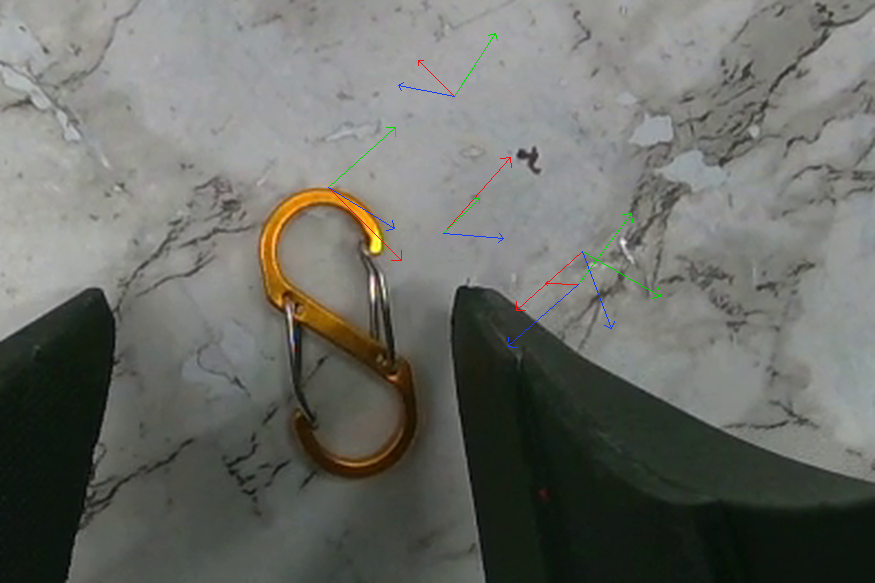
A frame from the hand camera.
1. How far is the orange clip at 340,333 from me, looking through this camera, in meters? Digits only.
0.155
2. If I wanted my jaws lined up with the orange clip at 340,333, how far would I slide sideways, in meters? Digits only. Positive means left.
-0.010
